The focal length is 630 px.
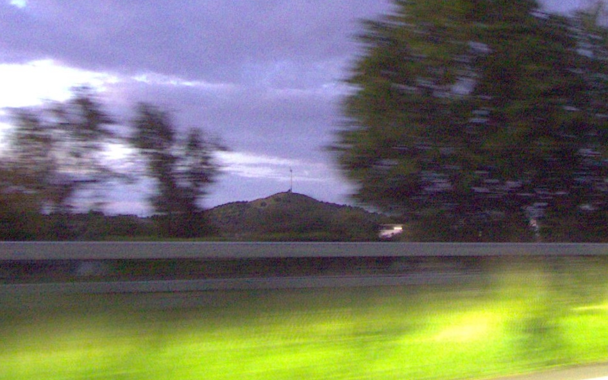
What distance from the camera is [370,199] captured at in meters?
24.1

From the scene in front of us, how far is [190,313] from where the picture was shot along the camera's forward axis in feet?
24.8

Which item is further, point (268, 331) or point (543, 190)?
point (543, 190)

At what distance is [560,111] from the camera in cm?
2202

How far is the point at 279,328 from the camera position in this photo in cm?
686

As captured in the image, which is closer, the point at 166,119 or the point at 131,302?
the point at 131,302

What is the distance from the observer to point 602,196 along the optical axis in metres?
26.0

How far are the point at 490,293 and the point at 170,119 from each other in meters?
31.8

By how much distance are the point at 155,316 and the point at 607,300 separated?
607 cm

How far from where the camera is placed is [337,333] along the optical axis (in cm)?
652

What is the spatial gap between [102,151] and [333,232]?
1191 centimetres

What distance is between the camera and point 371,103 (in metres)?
21.6

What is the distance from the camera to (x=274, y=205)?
114ft

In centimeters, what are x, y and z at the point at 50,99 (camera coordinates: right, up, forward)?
(-1192, 412, 3262)

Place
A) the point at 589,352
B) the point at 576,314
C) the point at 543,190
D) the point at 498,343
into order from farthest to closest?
the point at 543,190 → the point at 576,314 → the point at 589,352 → the point at 498,343

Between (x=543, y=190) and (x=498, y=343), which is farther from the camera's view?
(x=543, y=190)

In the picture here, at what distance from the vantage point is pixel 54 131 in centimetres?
3164

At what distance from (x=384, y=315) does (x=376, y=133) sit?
1639cm

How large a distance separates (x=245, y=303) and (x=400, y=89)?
56.2ft

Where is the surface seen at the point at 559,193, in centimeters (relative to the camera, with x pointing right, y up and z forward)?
(1144, -12, 2709)

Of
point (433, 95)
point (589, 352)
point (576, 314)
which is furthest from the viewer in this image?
point (433, 95)

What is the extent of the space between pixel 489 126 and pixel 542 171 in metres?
3.44

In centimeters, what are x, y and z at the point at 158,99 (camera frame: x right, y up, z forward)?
(-784, 475, 3677)
